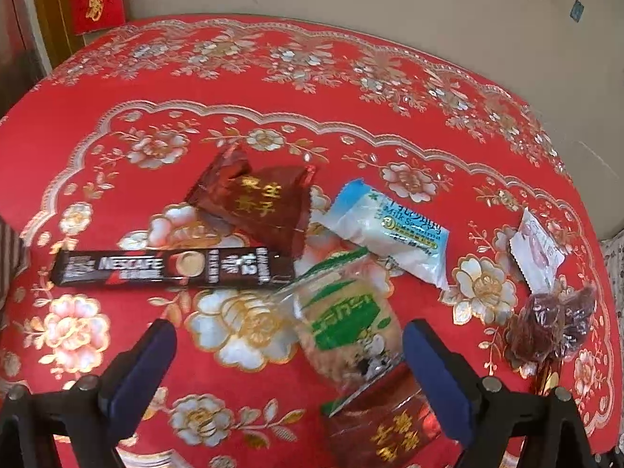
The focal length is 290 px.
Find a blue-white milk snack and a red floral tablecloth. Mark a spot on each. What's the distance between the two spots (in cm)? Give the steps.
Blue-white milk snack: pixel (388, 231), depth ≈ 15.7 cm
Red floral tablecloth: pixel (246, 70), depth ≈ 27.7 cm
Offset across the image ≈ 20.7 cm
Depth offset = 27.7 - 15.7 = 12.0 cm
Total distance = √(offset across the image² + depth offset²) = √(20.7² + 12.0²) = 23.9 cm
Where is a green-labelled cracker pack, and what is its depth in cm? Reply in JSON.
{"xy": [345, 330], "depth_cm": 12.0}
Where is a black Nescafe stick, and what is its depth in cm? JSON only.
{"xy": [170, 266], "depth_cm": 14.5}
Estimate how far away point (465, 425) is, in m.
0.056
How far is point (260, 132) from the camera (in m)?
0.222
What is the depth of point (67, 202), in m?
0.169
